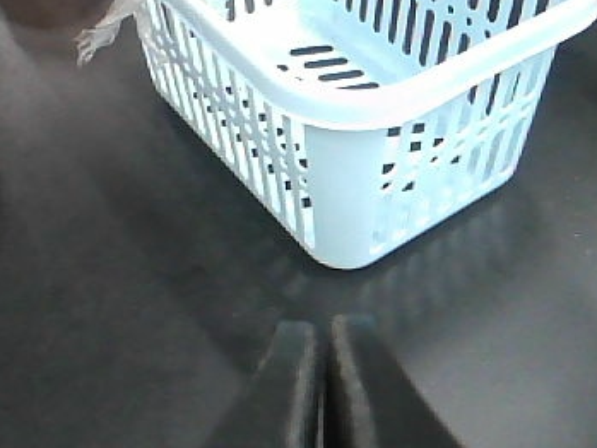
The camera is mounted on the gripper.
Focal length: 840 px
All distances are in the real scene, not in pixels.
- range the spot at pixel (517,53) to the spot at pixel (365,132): 8 cm
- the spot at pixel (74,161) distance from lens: 54 cm
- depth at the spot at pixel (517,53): 38 cm
